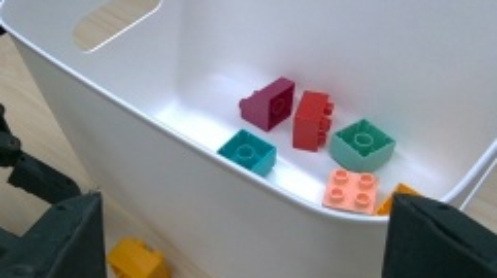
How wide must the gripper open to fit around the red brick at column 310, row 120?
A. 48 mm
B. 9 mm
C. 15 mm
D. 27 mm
D
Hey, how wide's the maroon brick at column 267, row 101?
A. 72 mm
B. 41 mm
B
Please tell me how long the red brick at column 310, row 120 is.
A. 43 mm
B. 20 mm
A
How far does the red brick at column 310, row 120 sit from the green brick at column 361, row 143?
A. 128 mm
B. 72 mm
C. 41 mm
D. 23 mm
C
